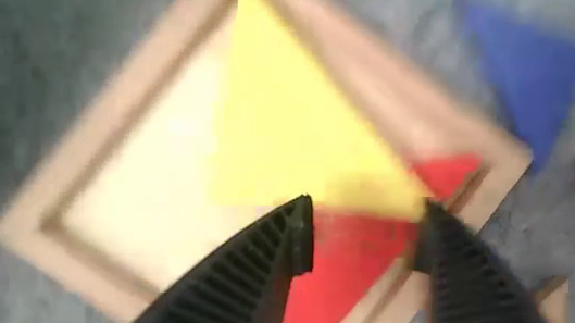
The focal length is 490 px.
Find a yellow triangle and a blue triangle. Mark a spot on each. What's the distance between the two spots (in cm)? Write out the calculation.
Yellow triangle: pixel (292, 136), depth ≈ 15.8 cm
Blue triangle: pixel (534, 65), depth ≈ 16.2 cm
Difference in the image plane ≈ 8.2 cm
Depth difference = 16.2 − 15.8 = 0.4 cm
Distance = √(difference in the image plane² + depth difference²) = √(8.2² + 0.4²) = 8.2 cm
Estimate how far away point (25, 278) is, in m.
0.16
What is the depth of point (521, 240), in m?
0.17
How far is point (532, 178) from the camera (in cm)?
17.4
